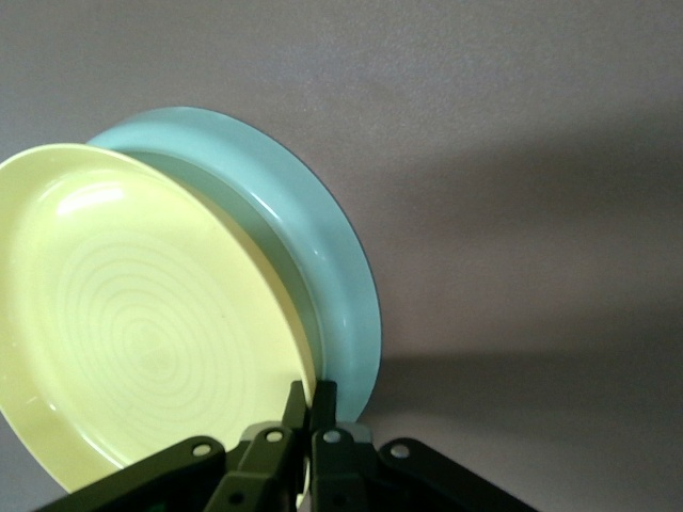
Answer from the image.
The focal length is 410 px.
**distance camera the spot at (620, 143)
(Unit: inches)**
roughly 4.7 in

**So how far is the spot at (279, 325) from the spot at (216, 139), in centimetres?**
roughly 7.3 cm

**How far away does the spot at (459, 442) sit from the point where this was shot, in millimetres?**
roughly 164 mm

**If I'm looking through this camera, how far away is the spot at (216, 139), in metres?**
roughly 0.152 m

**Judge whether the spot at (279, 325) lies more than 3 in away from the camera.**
yes

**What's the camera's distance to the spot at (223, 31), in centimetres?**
roughly 15.2 cm

